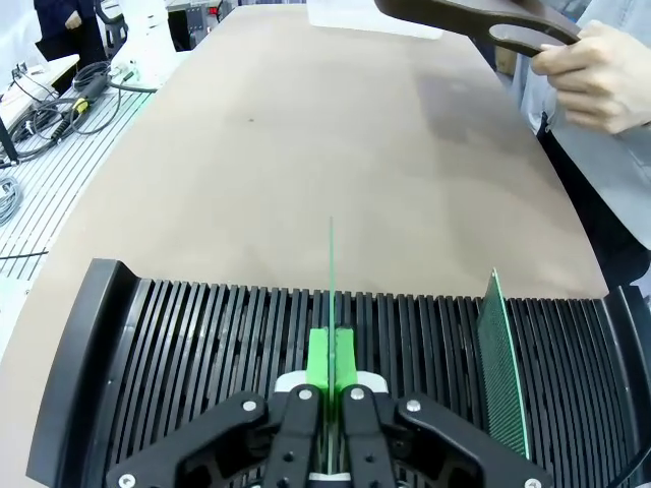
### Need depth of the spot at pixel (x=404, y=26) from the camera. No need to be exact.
65 centimeters

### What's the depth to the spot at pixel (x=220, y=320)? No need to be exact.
26 centimeters

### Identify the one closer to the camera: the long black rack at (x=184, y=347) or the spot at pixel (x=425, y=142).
the long black rack at (x=184, y=347)

